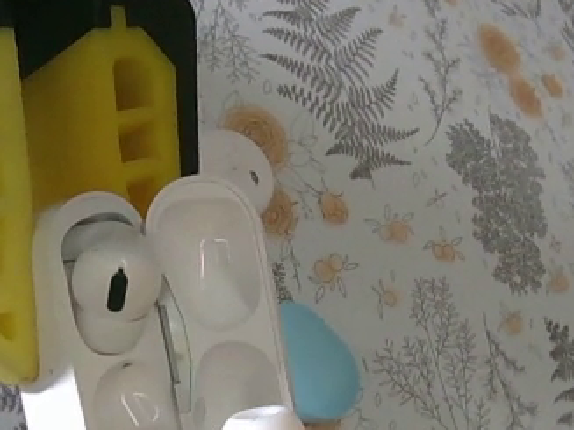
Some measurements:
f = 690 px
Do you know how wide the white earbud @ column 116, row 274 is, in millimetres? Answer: 15
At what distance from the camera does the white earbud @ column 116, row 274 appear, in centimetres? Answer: 11.7
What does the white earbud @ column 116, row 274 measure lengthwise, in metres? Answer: 0.024
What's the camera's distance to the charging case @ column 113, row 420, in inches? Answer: 4.9
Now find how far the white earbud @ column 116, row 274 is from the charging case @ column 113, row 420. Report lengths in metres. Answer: 0.027
